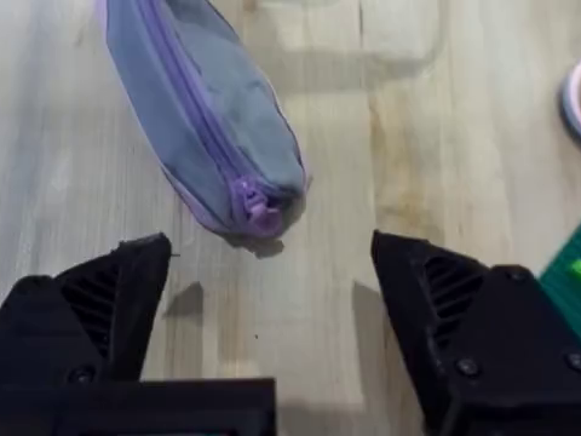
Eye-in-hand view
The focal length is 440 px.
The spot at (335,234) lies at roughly 11.7 inches from the camera.
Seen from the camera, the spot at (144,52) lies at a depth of 8.8 inches.
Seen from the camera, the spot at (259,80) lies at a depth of 10.6 inches.
